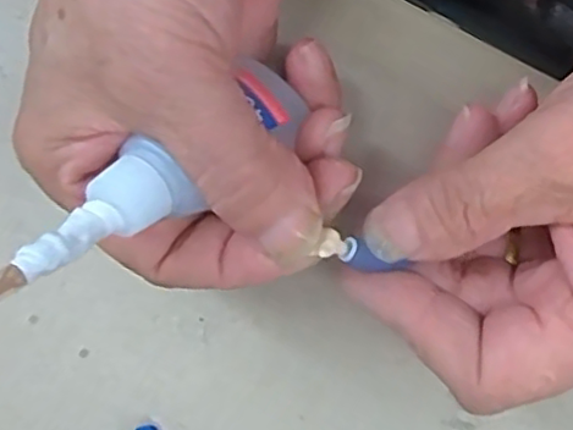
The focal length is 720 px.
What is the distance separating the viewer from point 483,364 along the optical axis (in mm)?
167

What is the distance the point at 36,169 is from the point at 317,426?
0.11 meters

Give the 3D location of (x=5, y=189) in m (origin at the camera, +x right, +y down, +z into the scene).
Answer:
(-0.089, -0.010, 0.261)

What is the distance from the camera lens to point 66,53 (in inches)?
7.07

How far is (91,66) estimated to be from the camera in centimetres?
17.7

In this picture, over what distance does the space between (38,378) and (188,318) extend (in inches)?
1.93

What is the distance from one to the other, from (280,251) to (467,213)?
46 millimetres

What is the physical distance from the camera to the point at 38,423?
0.25 meters

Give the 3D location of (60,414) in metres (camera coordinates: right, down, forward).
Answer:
(-0.066, 0.060, 0.249)

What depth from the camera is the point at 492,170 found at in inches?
6.57

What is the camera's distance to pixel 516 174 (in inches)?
6.37

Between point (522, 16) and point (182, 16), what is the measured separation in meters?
0.13

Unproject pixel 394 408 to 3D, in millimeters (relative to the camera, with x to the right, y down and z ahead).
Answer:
(34, 58, 224)

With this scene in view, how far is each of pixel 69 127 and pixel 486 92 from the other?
0.430 feet

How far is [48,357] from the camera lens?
0.25 metres

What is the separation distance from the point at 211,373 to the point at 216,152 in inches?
3.73

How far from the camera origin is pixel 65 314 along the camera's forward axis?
0.25 m

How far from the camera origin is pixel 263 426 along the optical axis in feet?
0.77
